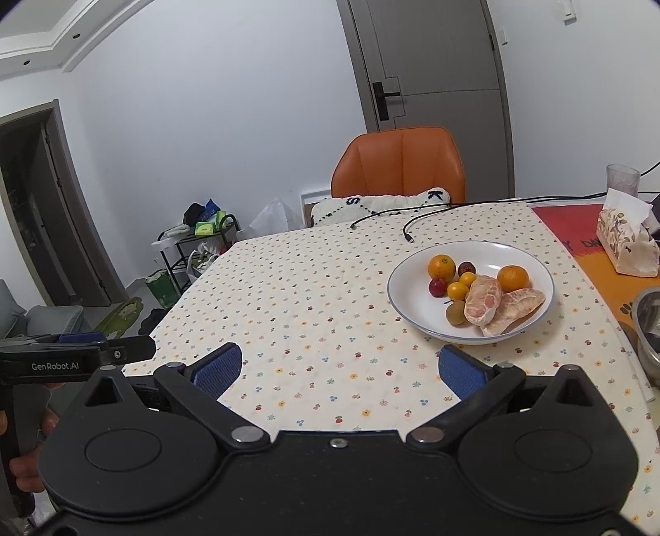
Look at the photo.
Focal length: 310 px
The camera sees pixel (265,275) at a depth of fifty-six centimetres.
The camera sees pixel (159,280) at a depth of two hundred four centimetres.
The camera sees pixel (557,100) at a depth of ninety-one centimetres.
The camera sees pixel (209,202) at a depth of one hundred ninety-seven centimetres.
The camera sees pixel (600,206) at a depth of fifty-one centimetres.
The camera sees pixel (179,185) at a depth of two hundred two centimetres.
Pixel (369,137) sits one hundred four centimetres from the camera.
Pixel (600,206) and pixel (209,202) sit about two hundred thirteen centimetres from each other.
